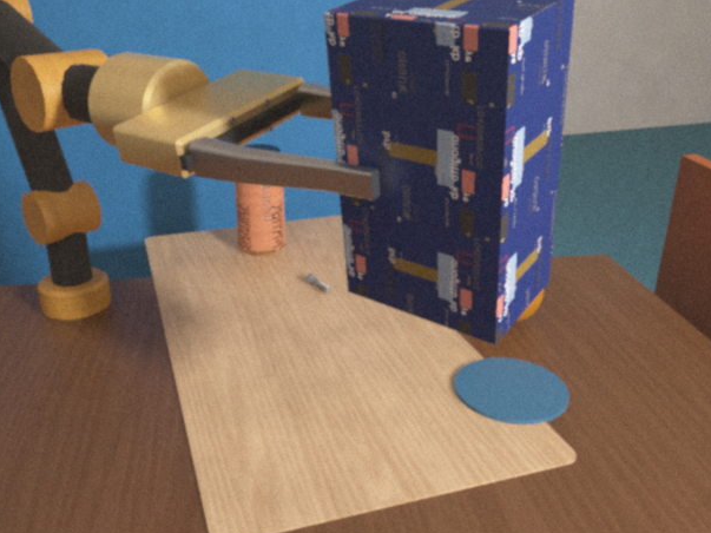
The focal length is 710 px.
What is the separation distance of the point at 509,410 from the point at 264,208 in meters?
0.42

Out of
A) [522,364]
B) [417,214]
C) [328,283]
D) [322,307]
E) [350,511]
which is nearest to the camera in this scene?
[417,214]

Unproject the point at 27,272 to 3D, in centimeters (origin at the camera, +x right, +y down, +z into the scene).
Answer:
(-55.5, 1.1, 118.4)

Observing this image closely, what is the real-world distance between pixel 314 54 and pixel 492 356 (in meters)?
0.62

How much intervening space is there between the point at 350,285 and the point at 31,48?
1.151 feet

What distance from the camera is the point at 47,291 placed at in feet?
2.44

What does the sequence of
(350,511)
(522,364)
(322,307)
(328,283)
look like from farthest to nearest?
(328,283), (322,307), (522,364), (350,511)

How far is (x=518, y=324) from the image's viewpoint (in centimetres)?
76.3

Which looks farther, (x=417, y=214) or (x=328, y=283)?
(x=328, y=283)

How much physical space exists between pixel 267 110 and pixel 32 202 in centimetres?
36.8

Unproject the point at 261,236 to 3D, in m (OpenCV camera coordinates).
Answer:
(-0.120, -0.038, 0.901)

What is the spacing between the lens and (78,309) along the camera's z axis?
0.75m

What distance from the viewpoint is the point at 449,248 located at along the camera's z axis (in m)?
0.37

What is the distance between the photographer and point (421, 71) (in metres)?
0.33

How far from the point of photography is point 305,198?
3.953 ft

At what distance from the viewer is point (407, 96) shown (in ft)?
1.11

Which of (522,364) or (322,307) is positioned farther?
(322,307)

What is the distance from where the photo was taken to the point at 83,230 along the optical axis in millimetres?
742

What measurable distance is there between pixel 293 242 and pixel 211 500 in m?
0.49

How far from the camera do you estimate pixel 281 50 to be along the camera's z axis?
110.0 cm

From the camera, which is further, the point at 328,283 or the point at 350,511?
the point at 328,283

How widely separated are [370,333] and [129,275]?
24.67 inches

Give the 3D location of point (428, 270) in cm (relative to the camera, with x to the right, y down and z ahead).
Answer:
(3.9, 0.2, 38.4)
